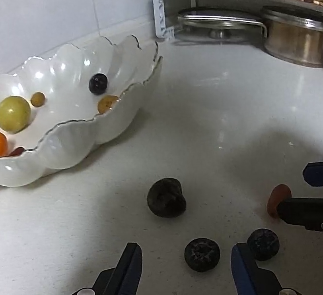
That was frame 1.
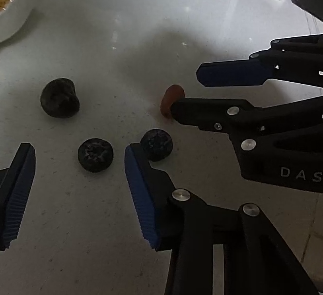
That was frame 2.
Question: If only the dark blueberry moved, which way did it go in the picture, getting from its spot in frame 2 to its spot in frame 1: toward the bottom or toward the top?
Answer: toward the bottom

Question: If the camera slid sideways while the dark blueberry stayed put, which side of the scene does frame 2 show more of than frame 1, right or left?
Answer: right

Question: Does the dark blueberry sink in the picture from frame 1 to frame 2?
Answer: no

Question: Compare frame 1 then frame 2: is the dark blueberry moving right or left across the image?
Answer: left

